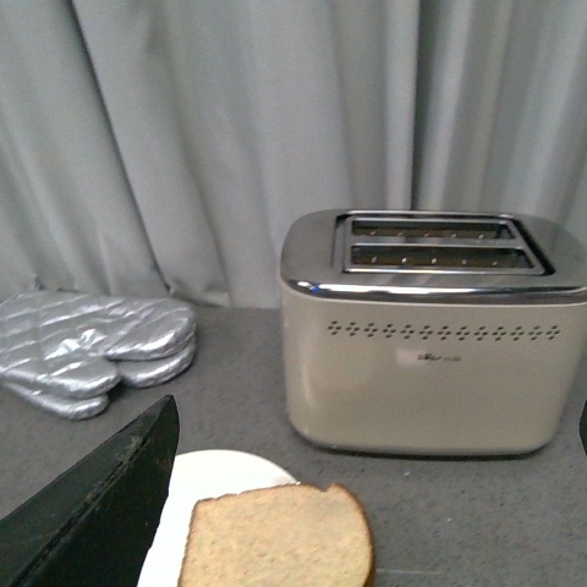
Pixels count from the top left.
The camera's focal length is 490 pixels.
1. If something struck the toaster on its left as seen in the photo, would the toaster move toward the edge or the middle of the frame?
1) the edge 2) the middle
1
2. From which side should air be blown at the toaster to move it away from the photo's middle, right or left?
1) left 2) right
1
3. After spinning the image half a turn, is the plate seen at <203, 473> on the left-hand side?
1) no 2) yes
1
4. Were the photo reflected across its vertical midline, where would the plate seen at <203, 473> end up, right or left?
1) left 2) right
2
